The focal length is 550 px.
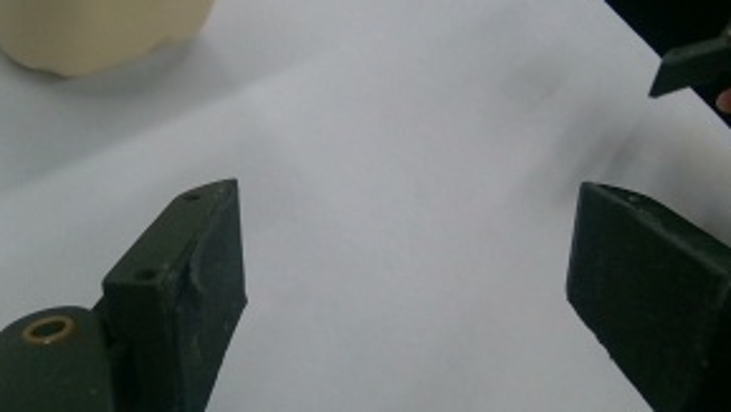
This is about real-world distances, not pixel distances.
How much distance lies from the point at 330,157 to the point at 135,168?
8.1 centimetres

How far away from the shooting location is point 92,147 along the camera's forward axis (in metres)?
0.183

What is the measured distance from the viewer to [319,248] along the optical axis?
8.27 inches

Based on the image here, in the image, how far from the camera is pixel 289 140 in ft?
0.752

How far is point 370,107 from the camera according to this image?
26.6 cm

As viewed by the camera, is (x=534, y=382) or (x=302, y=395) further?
(x=534, y=382)

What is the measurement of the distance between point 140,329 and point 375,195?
0.568 feet

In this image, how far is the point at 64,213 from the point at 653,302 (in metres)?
0.161

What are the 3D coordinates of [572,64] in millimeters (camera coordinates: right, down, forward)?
(148, -101, 397)

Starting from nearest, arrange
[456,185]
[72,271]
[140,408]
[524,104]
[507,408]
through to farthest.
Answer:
1. [140,408]
2. [72,271]
3. [507,408]
4. [456,185]
5. [524,104]

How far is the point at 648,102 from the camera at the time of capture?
430 millimetres

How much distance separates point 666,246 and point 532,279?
18.8cm

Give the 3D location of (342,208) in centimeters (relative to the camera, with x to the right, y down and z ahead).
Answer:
(-1.0, 0.1, 22.6)

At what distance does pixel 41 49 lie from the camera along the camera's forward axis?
0.558 ft

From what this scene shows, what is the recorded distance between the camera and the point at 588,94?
0.386 meters

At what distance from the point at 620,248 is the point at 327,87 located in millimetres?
187

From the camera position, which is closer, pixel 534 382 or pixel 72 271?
pixel 72 271

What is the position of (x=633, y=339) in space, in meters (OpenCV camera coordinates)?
(0.043, 0.022, 0.089)

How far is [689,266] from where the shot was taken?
3.03 inches

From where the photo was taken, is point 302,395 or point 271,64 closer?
point 302,395

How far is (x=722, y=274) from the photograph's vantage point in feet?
0.235

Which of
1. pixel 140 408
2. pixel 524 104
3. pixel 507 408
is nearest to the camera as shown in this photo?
pixel 140 408

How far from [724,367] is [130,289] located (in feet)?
0.258
